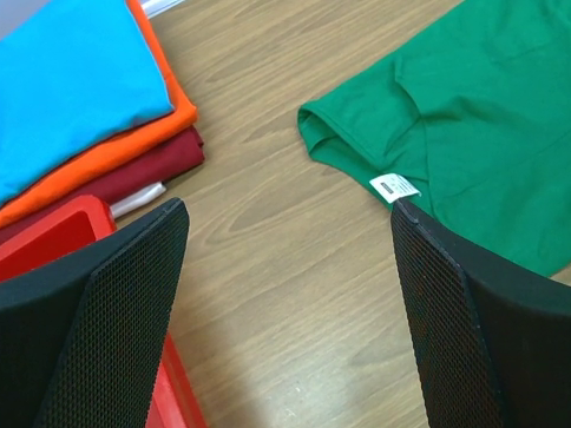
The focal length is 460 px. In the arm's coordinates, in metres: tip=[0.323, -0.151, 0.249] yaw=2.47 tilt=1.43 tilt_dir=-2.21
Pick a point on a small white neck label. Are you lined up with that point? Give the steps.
Small white neck label: at (393, 186)
Going straight down, the gripper lands at: (364, 336)
Error right in the picture ≈ 0.034 m
Error up in the picture ≈ 0.110 m
Picture right, in the arm's axes = (cos(yaw), sin(yaw)) = (cos(2.47), sin(2.47)) = (-0.783, 0.622)
Picture up, in the arm's axes = (-sin(yaw), cos(yaw)) = (-0.622, -0.783)
Move = error right * picture right + error up * picture up = 0.034 * (-0.783, 0.622) + 0.110 * (-0.622, -0.783) = (-0.095, -0.065) m
New position = tip + move = (0.323, -0.151) + (-0.095, -0.065) = (0.228, -0.216) m
Distance to move = sqrt((-0.095)^2 + (-0.065)^2) = 0.115 m
Lined up (within 0.02 m)? 0.115 >= 0.02, so no
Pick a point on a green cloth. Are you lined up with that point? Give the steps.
Green cloth: at (530, 119)
Going straight down, the gripper lands at: (364, 336)
Error right in the picture ≈ 0.154 m
Error up in the picture ≈ 0.165 m
Picture right, in the arm's axes = (cos(yaw), sin(yaw)) = (cos(2.47), sin(2.47)) = (-0.783, 0.622)
Picture up, in the arm's axes = (-sin(yaw), cos(yaw)) = (-0.622, -0.783)
Move = error right * picture right + error up * picture up = 0.154 * (-0.783, 0.622) + 0.165 * (-0.622, -0.783) = (-0.223, -0.033) m
New position = tip + move = (0.323, -0.151) + (-0.223, -0.033) = (0.100, -0.184) m
Distance to move = sqrt((-0.223)^2 + (-0.033)^2) = 0.225 m
Lined up (within 0.02 m)? 0.225 >= 0.02, so no
